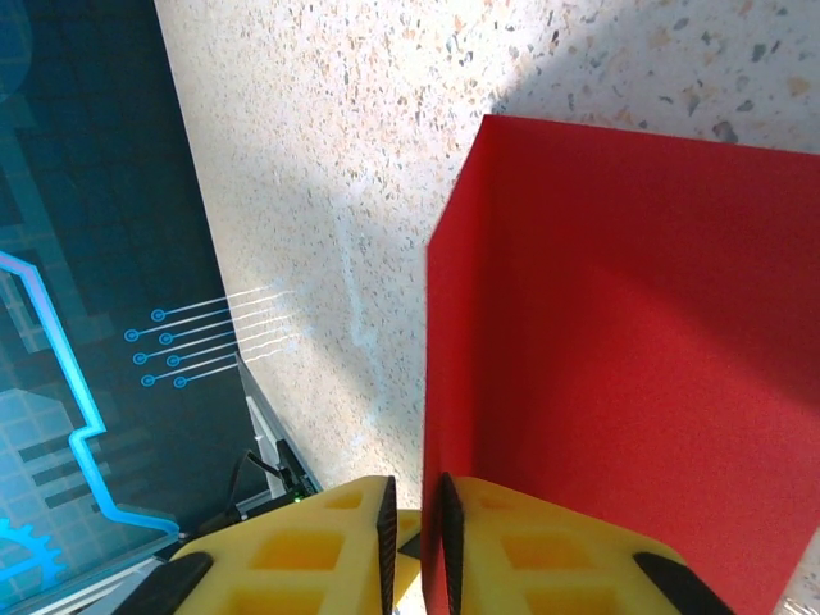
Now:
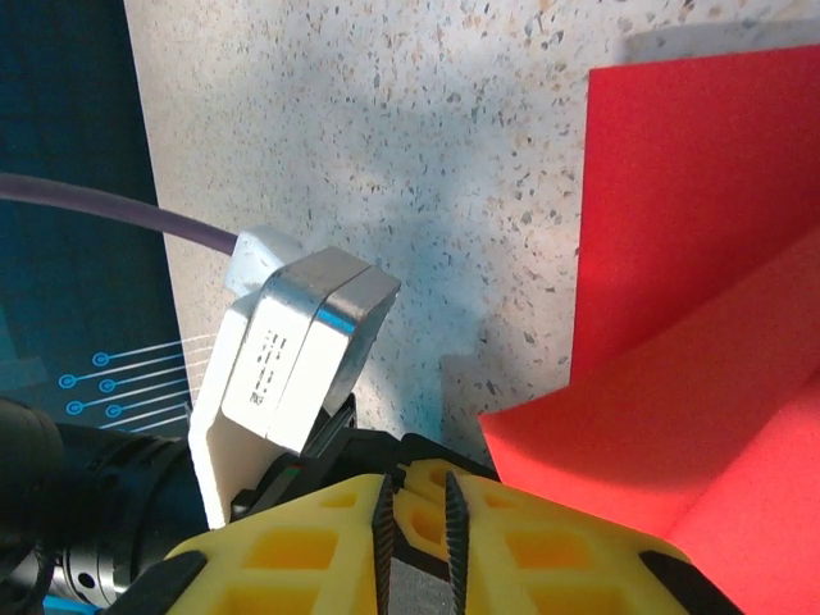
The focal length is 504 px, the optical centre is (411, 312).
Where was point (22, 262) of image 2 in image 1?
[83, 230]
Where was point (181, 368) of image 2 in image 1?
[228, 321]
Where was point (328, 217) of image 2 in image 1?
[323, 196]
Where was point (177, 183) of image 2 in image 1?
[208, 153]
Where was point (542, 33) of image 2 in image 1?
[458, 52]
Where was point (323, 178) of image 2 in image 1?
[316, 162]
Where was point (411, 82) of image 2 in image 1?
[371, 83]
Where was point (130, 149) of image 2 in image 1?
[167, 118]
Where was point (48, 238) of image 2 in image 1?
[102, 208]
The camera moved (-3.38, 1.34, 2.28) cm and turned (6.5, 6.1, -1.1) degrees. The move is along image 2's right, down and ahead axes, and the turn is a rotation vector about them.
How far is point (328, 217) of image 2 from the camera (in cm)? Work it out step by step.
Match in image 1: (323, 196)
Lens distortion: small
Without the rotation = (323, 196) rotated by (-6.5, -6.1, 1.1) degrees = (270, 251)
Disparity in x = 270 - 328 = -58 px
Pixels from centre = 270 - 411 = -141 px
Depth = (focal length · move right - pixels from centre · move ahead) / disparity = (504 · (-3.38) - (-141) · 2.28) / (-58) = (-1703.52 - (-321.48)) / (-58) = -1382.04 / (-58) = 23.8 cm
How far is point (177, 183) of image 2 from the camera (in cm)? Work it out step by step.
Match in image 1: (208, 153)
Lens distortion: small
Without the rotation = (208, 153) rotated by (-6.5, -6.1, 1.1) degrees = (153, 203)
Disparity in x = 153 - 177 = -24 px
Pixels from centre = 153 - 411 = -258 px
Depth = (focal length · move right - pixels from centre · move ahead) / disparity = (504 · (-3.38) - (-258) · 2.28) / (-24) = (-1703.52 - (-588.24)) / (-24) = -1115.28 / (-24) = 46.5 cm
